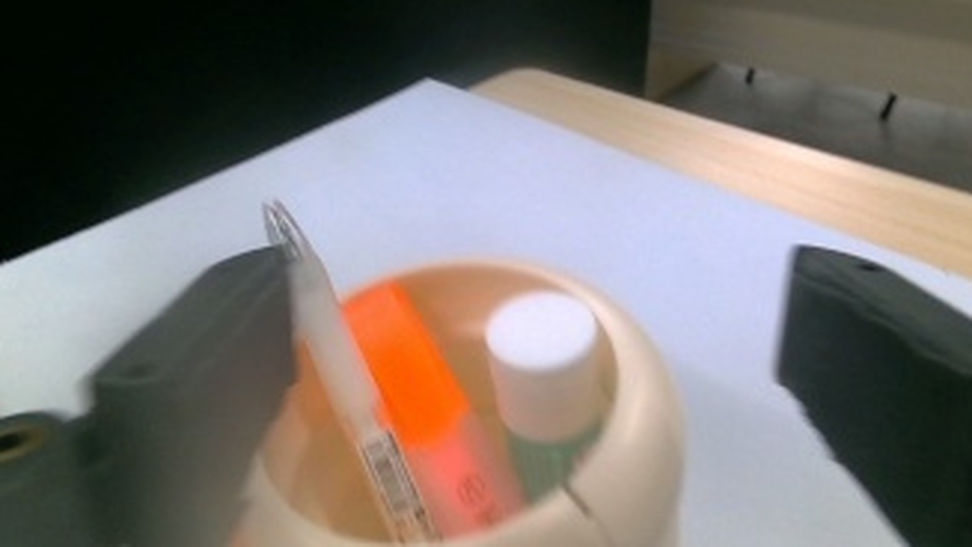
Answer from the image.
> Tell me how wide the white cap is.
23 mm
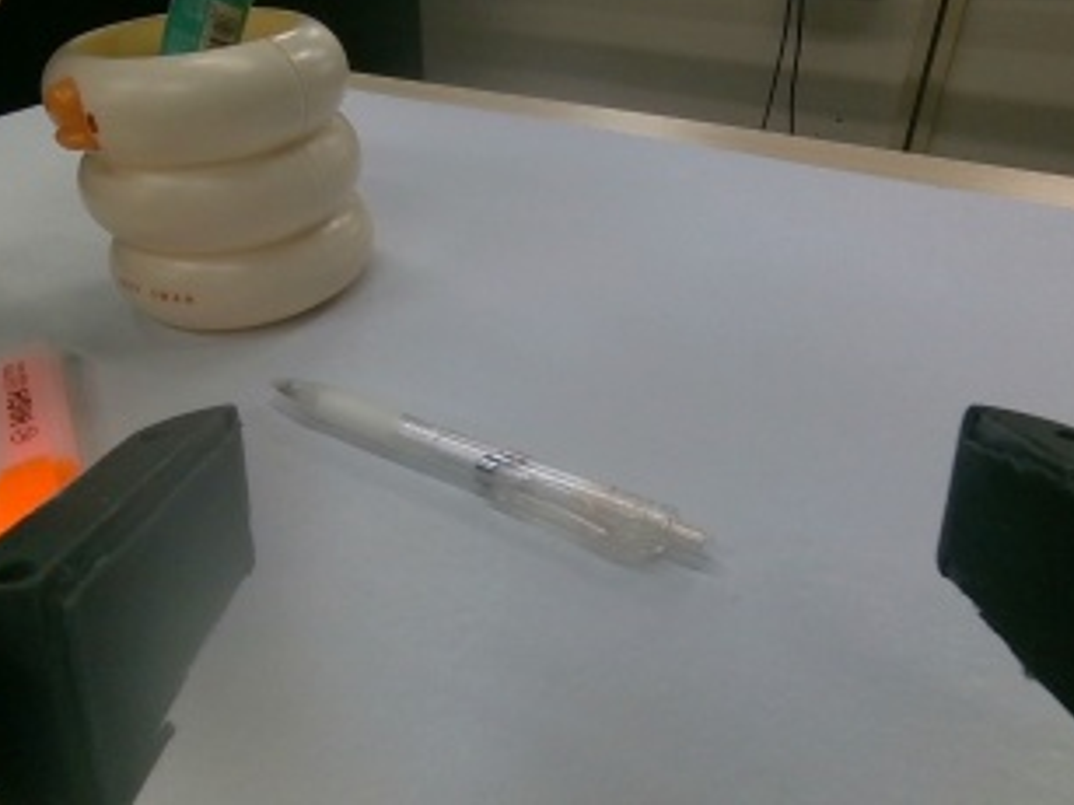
> Tell me how wide the pen holder is.
1. 95 mm
2. 57 mm
1. 95 mm
